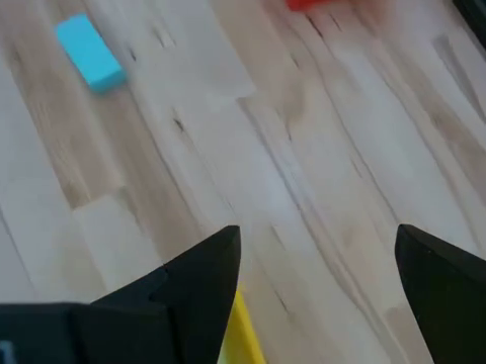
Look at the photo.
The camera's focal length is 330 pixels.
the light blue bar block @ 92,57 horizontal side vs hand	Left
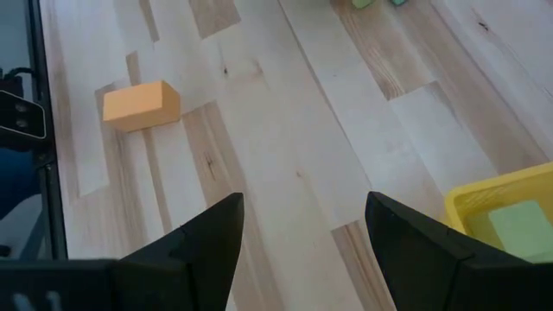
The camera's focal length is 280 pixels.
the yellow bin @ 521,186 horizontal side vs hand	Right
